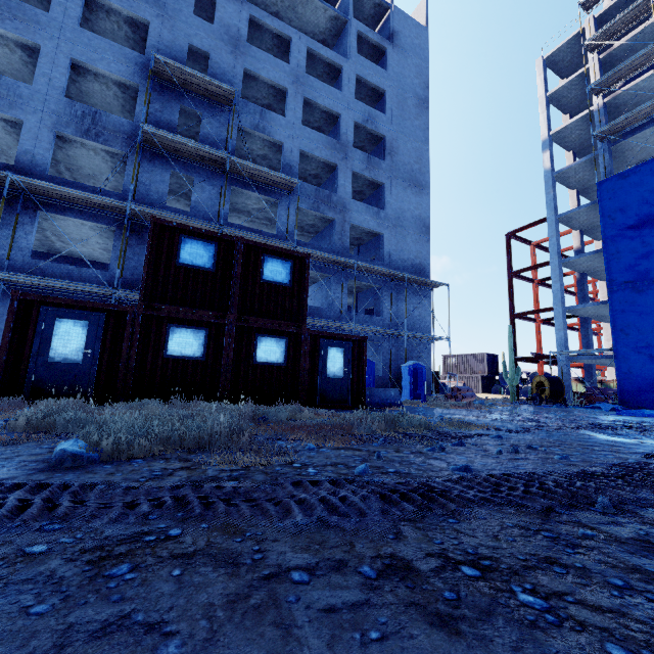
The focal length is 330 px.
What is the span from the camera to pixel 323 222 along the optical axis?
76.9 feet

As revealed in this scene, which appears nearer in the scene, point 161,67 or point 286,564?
point 286,564

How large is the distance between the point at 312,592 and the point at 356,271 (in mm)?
21098

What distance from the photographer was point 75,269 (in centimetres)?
1473

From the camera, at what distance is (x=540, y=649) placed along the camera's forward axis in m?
1.08

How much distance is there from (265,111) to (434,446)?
22.4 meters

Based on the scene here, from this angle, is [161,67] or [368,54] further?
[368,54]

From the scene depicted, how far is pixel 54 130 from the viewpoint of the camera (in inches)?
592

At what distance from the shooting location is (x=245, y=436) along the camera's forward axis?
4.23m

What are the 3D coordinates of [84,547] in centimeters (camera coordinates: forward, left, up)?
(159, 118, -107)

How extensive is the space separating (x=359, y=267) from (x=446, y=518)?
775 inches

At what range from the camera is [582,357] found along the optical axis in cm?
2483

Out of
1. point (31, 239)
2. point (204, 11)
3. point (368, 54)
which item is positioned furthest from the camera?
point (368, 54)

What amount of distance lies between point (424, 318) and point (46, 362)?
21.9 metres

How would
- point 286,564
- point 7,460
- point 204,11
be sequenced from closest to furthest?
point 286,564 < point 7,460 < point 204,11

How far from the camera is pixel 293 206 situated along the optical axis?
2045 cm

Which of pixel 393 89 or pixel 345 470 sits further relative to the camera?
pixel 393 89

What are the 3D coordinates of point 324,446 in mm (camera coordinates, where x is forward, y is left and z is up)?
(4453, 35, -1621)

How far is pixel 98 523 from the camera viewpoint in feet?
6.06

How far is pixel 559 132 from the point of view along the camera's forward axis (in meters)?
28.8

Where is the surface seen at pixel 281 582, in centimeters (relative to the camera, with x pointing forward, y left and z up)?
(138, 19, -108)

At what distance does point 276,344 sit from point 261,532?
866cm

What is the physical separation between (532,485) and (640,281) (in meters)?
26.0
